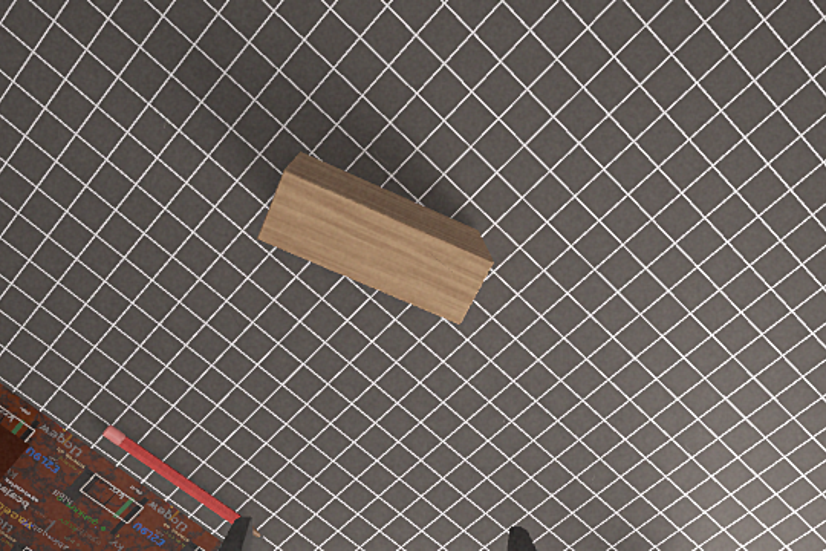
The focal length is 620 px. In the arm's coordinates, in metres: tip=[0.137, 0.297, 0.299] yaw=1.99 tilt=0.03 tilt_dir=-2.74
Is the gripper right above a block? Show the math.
Block: pixel (377, 238)
Where the gripper would land: (386, 251)
Gap right in the image ≈ -0.006 m
Gap up in the image ≈ 0.007 m
Image right, in the arm's axes = (cos(yaw), sin(yaw)) = (cos(1.99), sin(1.99)) = (-0.407, 0.913)
Image up, in the arm's axes = (-sin(yaw), cos(yaw)) = (-0.913, -0.407)
Move = gap right × image right + gap up × image up = -0.006 × (-0.407, 0.913) + 0.007 × (-0.913, -0.407) = (-0.004, -0.008) m
Target = tip + move = (0.137, 0.297) + (-0.004, -0.008) = (0.133, 0.289) m
Distance to move = √((-0.004)² + (-0.008)²) = 0.009 m
Lined up (within 0.02 m)? 0.009 < 0.02, so yes
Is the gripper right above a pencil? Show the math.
Pencil: pixel (172, 475)
Where the gripper would land: (386, 251)
Gap right in the image ≈ -0.154 m
Gap up in the image ≈ -0.192 m
Image right, in the arm's axes = (cos(yaw), sin(yaw)) = (cos(1.99), sin(1.99)) = (-0.407, 0.913)
Image up, in the arm's axes = (-sin(yaw), cos(yaw)) = (-0.913, -0.407)
Move = gap right × image right + gap up × image up = -0.154 × (-0.407, 0.913) + (-0.192) × (-0.913, -0.407) = (0.238, -0.062) m
Target = tip + move = (0.137, 0.297) + (0.238, -0.062) = (0.375, 0.235) m
Distance to move = √(0.238² + (-0.062)²) = 0.246 m
Lined up (within 0.02 m)? 0.246 ≥ 0.02, so no
